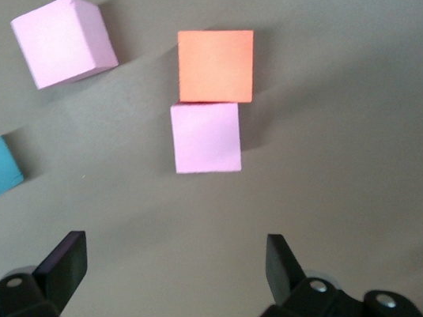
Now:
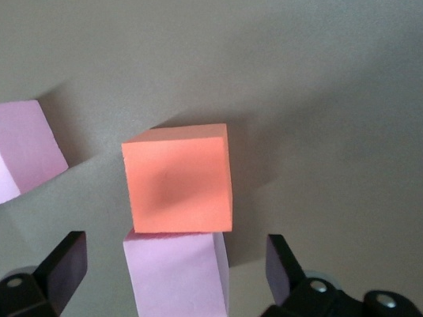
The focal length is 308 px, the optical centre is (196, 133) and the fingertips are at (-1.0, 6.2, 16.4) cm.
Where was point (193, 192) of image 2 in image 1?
[227, 73]
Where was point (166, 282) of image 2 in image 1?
[199, 139]
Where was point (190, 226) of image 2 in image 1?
[222, 96]
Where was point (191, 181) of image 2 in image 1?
[226, 64]
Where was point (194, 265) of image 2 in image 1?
[221, 126]
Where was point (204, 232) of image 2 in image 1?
[231, 102]
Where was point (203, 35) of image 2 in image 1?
out of view
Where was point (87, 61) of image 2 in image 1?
out of view
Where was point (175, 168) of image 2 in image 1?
[215, 53]
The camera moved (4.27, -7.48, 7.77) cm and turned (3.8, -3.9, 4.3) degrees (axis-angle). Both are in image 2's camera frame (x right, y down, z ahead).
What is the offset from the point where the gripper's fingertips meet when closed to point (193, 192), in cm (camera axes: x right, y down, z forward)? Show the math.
Same point in image 1: (227, 73)
Lens distortion: small
Without the rotation = (227, 73) rotated by (-3.8, 3.9, -4.3) degrees = (244, 91)
Shift in y = 91 - 192 = -101 px
Pixels from centre = 91 - 133 = -42 px
Depth = (focal length · move down - pixels from centre · move ahead) / shift = (308 · (-7.48) - (-42) · 7.77) / (-101) = (-2303.84 - (-326.34)) / (-101) = -1977.5 / (-101) = 19.6 cm
Right of the camera = (x - centre x) · depth / focal length = (193 - 196) · 19.6 / 308 = -0.2 cm
Down from the camera = (y - centre y) · depth / focal length = (192 - 133) · 19.6 / 308 = 3.8 cm
Offset = (right, down, depth) - fingertips = (-0.2, 3.8, 19.6) - (-1.0, 6.2, 16.4) = (0.8, -2.4, 3.2) cm
If I closed now, would that point be between the fingertips? no
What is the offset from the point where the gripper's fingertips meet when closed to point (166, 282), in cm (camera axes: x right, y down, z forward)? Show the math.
Same point in image 1: (199, 139)
Lens distortion: small
Without the rotation = (199, 139) rotated by (-3.8, 3.9, -4.3) degrees = (221, 158)
Shift in y = 158 - 282 = -124 px
Pixels from centre = 158 - 133 = 25 px
Depth = (focal length · move down - pixels from centre · move ahead) / shift = (308 · (-7.48) - 25 · 7.77) / (-124) = (-2303.84 - 194.25) / (-124) = -2498.09 / (-124) = 20.1 cm
Right of the camera = (x - centre x) · depth / focal length = (166 - 196) · 20.1 / 308 = -2.0 cm
Down from the camera = (y - centre y) · depth / focal length = (282 - 133) · 20.1 / 308 = 9.7 cm
Offset = (right, down, depth) - fingertips = (-2.0, 9.7, 20.1) - (-1.0, 6.2, 16.4) = (-1.0, 3.5, 3.7) cm
If I closed now, would that point be between the fingertips? no
